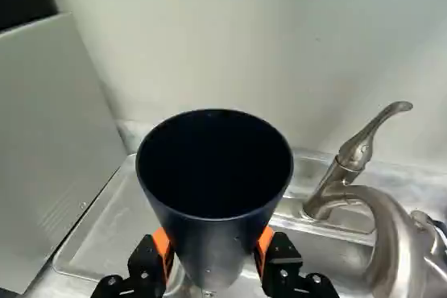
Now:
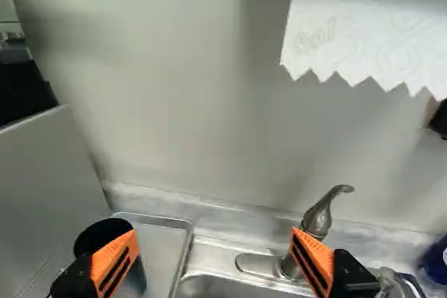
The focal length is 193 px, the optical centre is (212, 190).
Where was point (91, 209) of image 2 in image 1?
[106, 146]
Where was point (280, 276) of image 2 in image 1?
[302, 217]
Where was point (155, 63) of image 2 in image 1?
out of view
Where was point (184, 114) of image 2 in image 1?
[205, 25]
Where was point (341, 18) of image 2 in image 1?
out of view
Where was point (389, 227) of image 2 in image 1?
[428, 170]
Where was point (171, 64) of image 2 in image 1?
out of view
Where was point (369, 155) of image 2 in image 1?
[425, 78]
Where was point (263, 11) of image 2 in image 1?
out of view
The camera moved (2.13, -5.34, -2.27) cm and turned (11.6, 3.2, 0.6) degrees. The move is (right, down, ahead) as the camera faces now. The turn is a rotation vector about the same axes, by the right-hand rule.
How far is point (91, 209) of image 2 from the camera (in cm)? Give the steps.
Same point in image 1: (106, 146)
Lens distortion: small
Corrected for the turn = (106, 146) rotated by (-11.6, -3.2, -0.6) degrees = (94, 186)
Shift in y = 186 - 209 = -23 px
Pixels from centre = 186 - 190 = -4 px
Depth = (focal length × move down - pixels from centre × move ahead) / shift = (193 × (-5.34) - (-4) × (-2.27)) / (-23) = (-1030.62 - 9.08) / (-23) = -1039.7 / (-23) = 45.2 cm
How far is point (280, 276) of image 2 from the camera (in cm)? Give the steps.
Same point in image 1: (302, 217)
Lens distortion: small
Corrected for the turn = (302, 217) rotated by (-11.6, -3.2, -0.6) degrees = (294, 256)
Shift in y = 256 - 276 = -20 px
Pixels from centre = 256 - 190 = 66 px
Depth = (focal length × move down - pixels from centre × move ahead) / shift = (193 × (-5.34) - 66 × (-2.27)) / (-20) = (-1030.62 - (-149.82)) / (-20) = -880.8 / (-20) = 44.0 cm
